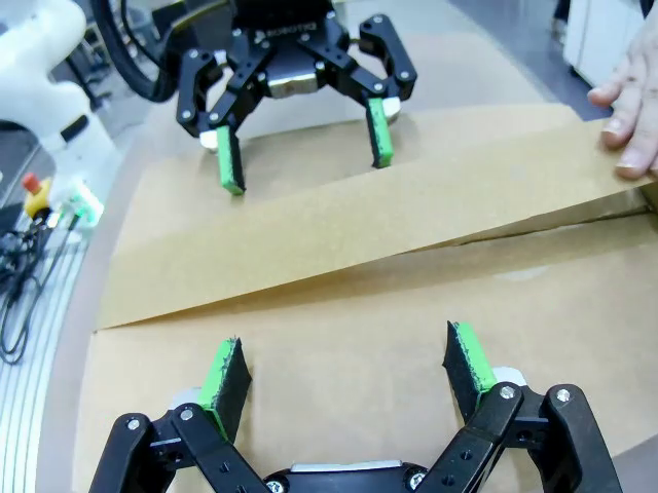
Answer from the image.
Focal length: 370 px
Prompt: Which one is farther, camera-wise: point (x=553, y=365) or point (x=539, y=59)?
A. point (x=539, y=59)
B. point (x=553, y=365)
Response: A

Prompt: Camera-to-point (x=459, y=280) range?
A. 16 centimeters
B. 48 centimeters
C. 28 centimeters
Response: A

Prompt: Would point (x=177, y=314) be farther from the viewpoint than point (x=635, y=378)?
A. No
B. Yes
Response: B

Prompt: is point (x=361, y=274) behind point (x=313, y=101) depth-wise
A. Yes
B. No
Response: B

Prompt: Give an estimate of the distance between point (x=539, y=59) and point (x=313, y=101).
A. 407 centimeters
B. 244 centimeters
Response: B

